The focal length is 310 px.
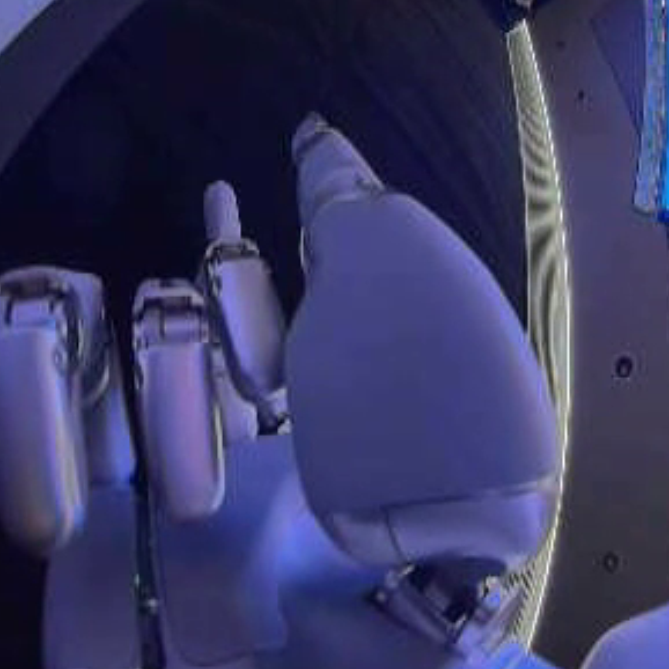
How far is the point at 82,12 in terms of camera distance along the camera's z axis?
14.2 centimetres

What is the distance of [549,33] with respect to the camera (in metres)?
1.54

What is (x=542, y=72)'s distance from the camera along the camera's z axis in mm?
1584

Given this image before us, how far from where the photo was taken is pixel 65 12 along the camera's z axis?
0.12 m

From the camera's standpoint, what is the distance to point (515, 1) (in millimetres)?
1619

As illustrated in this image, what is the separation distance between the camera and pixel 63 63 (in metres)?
0.16
